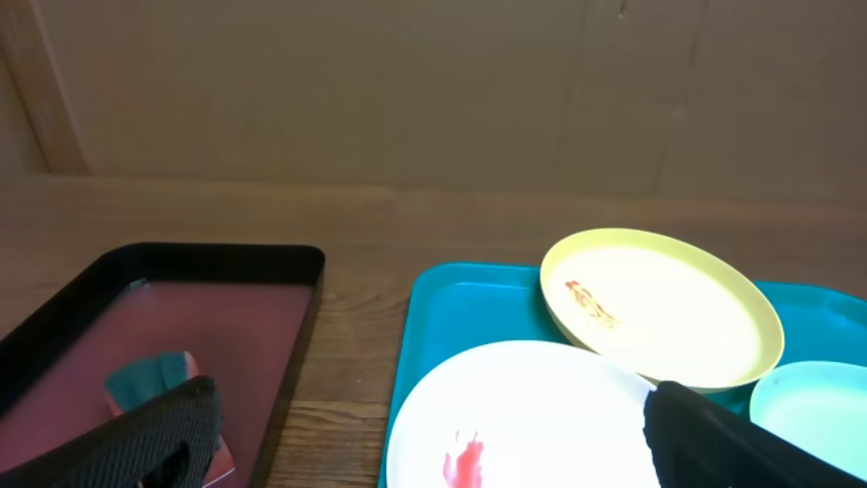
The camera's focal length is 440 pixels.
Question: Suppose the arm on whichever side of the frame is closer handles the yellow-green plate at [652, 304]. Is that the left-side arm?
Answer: no

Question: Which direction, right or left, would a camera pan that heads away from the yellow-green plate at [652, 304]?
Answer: left

